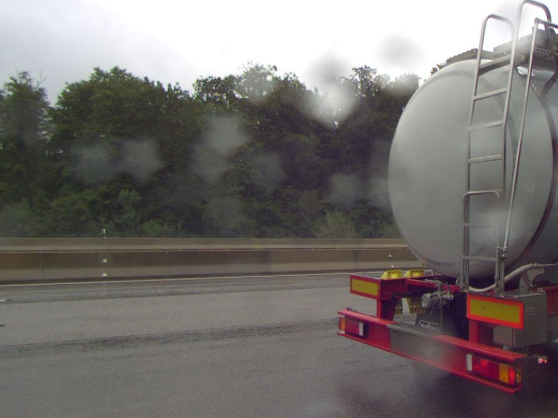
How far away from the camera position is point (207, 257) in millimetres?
17944

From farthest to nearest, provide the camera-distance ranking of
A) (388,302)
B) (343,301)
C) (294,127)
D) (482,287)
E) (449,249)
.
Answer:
(294,127) > (343,301) > (388,302) > (449,249) > (482,287)

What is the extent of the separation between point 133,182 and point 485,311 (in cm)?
6901

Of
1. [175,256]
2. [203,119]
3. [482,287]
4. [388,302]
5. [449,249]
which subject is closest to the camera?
[482,287]

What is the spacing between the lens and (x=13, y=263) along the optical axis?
15721 mm

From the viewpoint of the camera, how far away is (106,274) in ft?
54.1

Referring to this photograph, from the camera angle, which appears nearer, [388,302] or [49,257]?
[388,302]

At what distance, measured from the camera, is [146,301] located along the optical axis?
34.7ft

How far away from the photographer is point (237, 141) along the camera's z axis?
65.3 meters

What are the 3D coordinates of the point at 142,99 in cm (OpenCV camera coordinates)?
(-1631, -1269, 6693)

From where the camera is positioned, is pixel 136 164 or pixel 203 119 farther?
pixel 136 164

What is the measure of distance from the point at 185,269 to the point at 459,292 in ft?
46.9

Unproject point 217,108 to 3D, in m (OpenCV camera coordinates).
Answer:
(-7.29, -11.75, 66.25)

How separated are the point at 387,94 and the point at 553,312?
254 centimetres

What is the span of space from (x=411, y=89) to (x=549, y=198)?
1504 millimetres

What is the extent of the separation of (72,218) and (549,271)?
63.0 metres

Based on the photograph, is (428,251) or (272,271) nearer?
(428,251)

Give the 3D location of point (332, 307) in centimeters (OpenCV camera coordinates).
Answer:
(56, 98, 546)

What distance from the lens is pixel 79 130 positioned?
68985 millimetres

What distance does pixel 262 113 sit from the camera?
252 feet

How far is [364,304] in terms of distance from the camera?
17.5ft

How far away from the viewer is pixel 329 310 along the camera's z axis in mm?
5390

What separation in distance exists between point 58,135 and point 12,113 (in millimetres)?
7318
